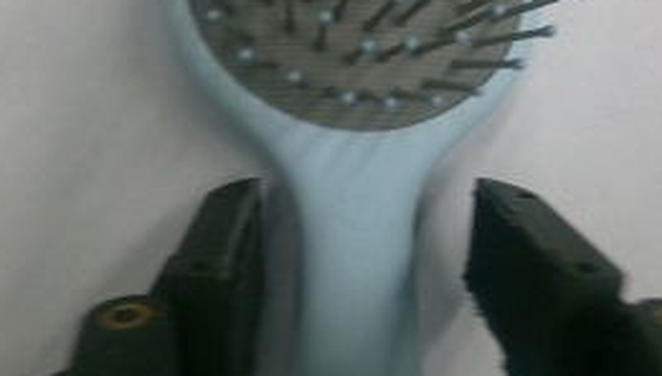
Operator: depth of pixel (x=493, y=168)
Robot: Pixel (x=493, y=168) sits about 11.8 cm away.
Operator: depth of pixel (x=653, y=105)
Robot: Pixel (x=653, y=105) sits about 12.4 cm away.
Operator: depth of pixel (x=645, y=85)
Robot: Pixel (x=645, y=85) sits about 12.4 cm away.
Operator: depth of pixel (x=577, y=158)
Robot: Pixel (x=577, y=158) sits about 12.1 cm away.
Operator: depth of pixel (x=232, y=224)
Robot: Pixel (x=232, y=224) sits about 8.1 cm away.
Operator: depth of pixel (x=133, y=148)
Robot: Pixel (x=133, y=148) sits about 11.1 cm away.
